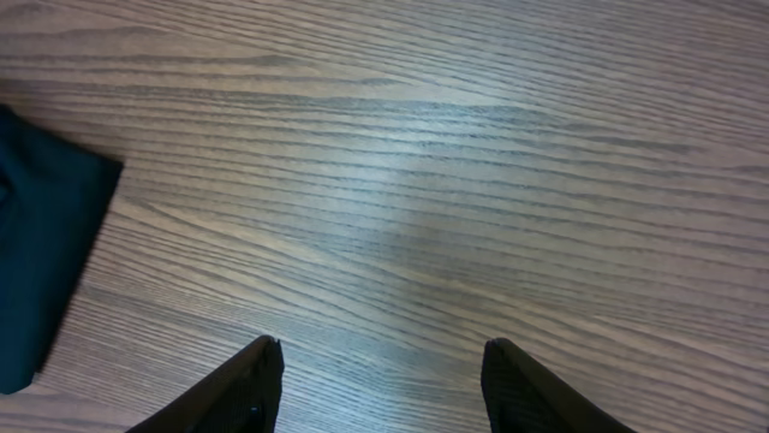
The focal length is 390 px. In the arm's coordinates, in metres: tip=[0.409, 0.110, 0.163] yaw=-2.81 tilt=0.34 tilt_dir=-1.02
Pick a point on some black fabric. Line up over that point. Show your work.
Black fabric: at (57, 178)
Spot straight below the gripper: (401, 242)
Gap right in the image ~ -0.243 m
Gap up in the image ~ 0.040 m
Image right, in the arm's axes = (cos(yaw), sin(yaw)) = (cos(-2.81), sin(-2.81)) = (-0.946, -0.326)
Image up, in the arm's axes = (-sin(yaw), cos(yaw)) = (0.326, -0.946)
Move = gap right * image right + gap up * image up = -0.243 * (-0.946, -0.326) + 0.040 * (0.326, -0.946) = (0.243, 0.041) m
Target = tip + move = (0.409, 0.110) + (0.243, 0.041) = (0.652, 0.151) m
Distance to move = sqrt(0.243**2 + 0.041**2) = 0.246 m
Lined up to begin with (within 0.02 m)? 0.246 >= 0.02, so no
